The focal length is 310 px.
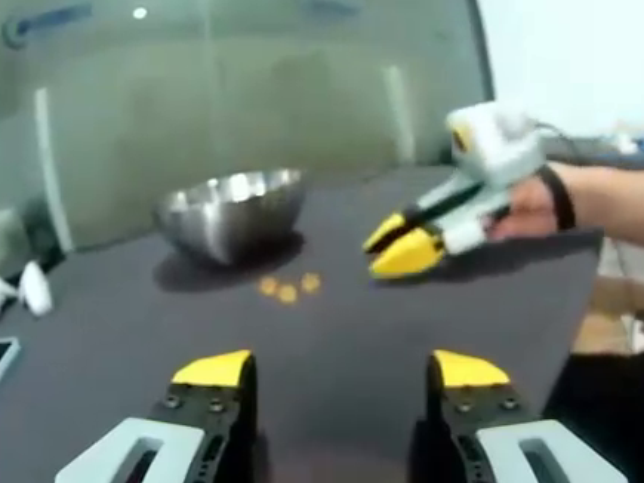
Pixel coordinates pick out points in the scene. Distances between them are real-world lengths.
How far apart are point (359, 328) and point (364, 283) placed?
69mm

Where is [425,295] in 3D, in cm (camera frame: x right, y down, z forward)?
(8.6, 4.6, 25.0)

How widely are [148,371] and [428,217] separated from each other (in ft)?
0.929

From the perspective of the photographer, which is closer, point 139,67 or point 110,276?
point 110,276

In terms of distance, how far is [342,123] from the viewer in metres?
0.881

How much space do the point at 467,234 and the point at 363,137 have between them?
30.07 inches

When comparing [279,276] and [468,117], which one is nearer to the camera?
[468,117]

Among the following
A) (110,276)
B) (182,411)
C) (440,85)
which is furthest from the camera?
(440,85)

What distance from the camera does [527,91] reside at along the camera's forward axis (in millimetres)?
1070

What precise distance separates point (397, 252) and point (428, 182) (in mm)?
442

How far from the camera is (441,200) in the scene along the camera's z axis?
28.9 cm

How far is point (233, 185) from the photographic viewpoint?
1.501 feet

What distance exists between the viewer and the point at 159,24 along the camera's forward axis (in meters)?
0.540

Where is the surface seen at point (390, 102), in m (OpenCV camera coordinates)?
(0.223, -0.455, 0.949)

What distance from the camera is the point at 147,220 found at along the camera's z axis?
2.184 ft

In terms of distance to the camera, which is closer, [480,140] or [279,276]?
[480,140]

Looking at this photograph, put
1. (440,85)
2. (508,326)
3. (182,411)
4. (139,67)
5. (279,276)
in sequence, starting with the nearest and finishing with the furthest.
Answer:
(182,411) → (508,326) → (279,276) → (139,67) → (440,85)

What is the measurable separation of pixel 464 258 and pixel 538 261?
78 mm

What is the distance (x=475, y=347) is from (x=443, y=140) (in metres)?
1.120

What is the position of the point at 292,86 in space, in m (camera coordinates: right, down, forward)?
(-0.085, -0.415, 0.774)

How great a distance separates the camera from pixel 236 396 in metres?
0.081

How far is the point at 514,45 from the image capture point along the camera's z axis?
1010 millimetres

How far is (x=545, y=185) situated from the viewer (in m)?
0.225
